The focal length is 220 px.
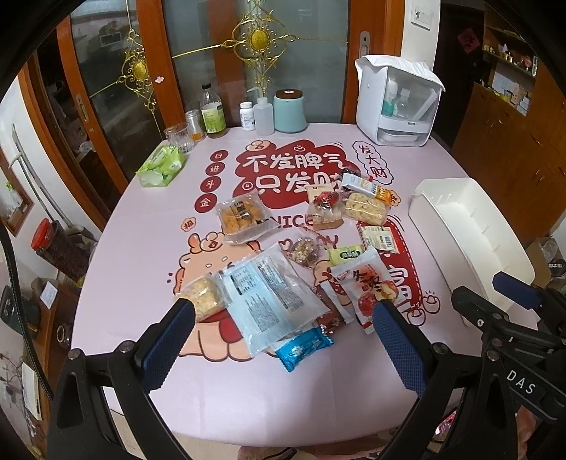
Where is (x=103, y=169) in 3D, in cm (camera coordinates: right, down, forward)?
(-88.7, -35.3, 77.6)

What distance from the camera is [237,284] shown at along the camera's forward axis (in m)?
0.321

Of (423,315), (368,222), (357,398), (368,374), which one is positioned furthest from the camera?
(368,222)

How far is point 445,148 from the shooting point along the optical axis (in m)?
2.002

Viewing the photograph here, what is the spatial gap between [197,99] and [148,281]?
2.085ft

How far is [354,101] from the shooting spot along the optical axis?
2.070ft

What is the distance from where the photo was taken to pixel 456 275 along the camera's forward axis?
0.290 m

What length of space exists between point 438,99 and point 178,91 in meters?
0.867

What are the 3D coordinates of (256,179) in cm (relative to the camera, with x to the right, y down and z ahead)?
(-6.0, -14.4, 50.5)

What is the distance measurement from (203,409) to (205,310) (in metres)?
0.155

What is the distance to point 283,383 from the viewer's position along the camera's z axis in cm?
25.5

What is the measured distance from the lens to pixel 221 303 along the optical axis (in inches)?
11.79

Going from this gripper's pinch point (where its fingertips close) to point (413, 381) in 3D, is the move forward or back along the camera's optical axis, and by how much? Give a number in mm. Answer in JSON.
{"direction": "back", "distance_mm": 72}

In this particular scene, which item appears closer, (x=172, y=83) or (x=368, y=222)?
(x=368, y=222)

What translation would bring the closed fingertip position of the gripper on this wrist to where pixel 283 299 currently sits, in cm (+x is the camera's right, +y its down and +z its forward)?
(0.4, 4.9, 16.8)

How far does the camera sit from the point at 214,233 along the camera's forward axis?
0.413 m

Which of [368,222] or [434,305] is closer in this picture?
[434,305]

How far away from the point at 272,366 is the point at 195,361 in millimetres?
117

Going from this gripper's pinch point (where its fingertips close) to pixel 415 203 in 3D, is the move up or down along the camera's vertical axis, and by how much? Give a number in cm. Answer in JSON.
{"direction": "up", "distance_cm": 10.9}

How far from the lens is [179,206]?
46.5 cm

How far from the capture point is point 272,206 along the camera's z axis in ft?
1.474

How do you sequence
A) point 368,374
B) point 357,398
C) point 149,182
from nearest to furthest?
point 357,398 → point 368,374 → point 149,182

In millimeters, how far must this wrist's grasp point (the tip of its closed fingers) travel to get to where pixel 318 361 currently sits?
204

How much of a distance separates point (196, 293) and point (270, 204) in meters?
0.240

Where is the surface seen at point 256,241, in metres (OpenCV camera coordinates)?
(-0.046, 0.003, 0.398)

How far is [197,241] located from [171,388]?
0.275 m
